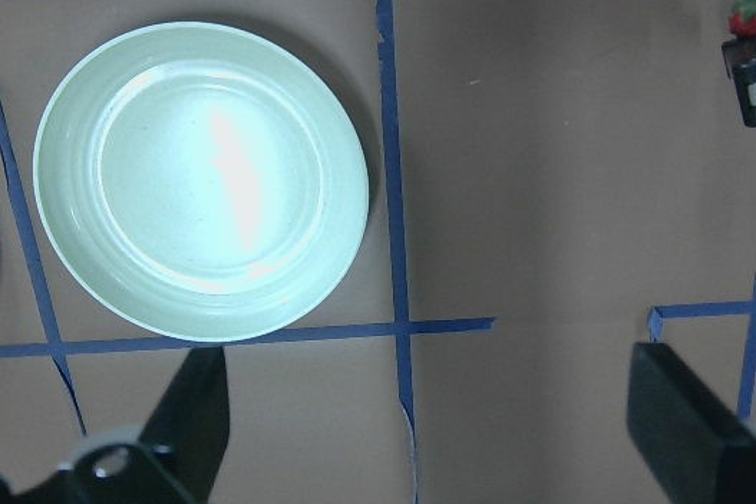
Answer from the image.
**Say the depth of the plate.
a: 13.0 cm
b: 19.1 cm
c: 28.0 cm
d: 41.1 cm**
d

**Tell me the width of the plate in the real world.
a: 40.7 cm
b: 9.5 cm
c: 19.6 cm**
c

